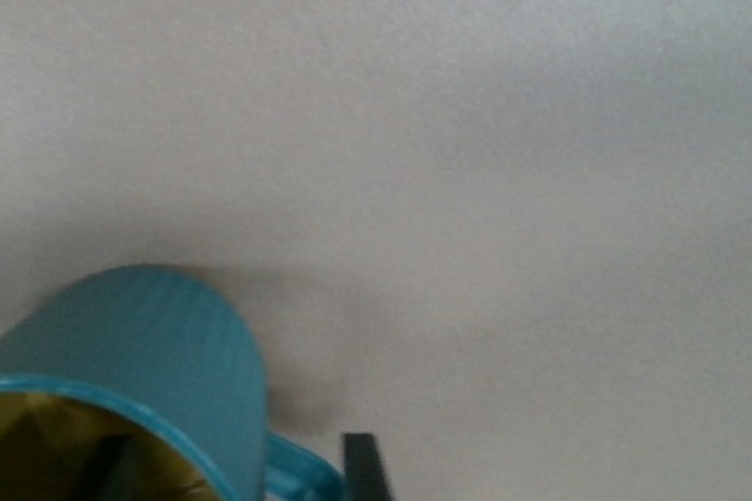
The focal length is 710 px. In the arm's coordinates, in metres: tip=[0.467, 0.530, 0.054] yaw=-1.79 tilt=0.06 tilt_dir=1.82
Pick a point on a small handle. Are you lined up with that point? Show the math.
Small handle: pixel (308, 483)
Where the gripper would land: (255, 385)
Offset right in the picture ≈ 0.017 m
Offset up in the picture ≈ -0.011 m
Picture right, in the arm's axes = (cos(yaw), sin(yaw)) = (cos(-1.79), sin(-1.79)) = (-0.217, -0.976)
Picture up, in the arm's axes = (-sin(yaw), cos(yaw)) = (0.976, -0.217)
Move = offset right · picture right + offset up · picture up = 0.017 · (-0.217, -0.976) + (-0.011) · (0.976, -0.217) = (-0.014, -0.014) m
Goal = tip + move = (0.467, 0.530) + (-0.014, -0.014) = (0.453, 0.516) m
Length of the move = √((-0.014)² + (-0.014)²) = 0.01980 m
Lined up (within 0.02 m)? 0.01980 < 0.02, so yes
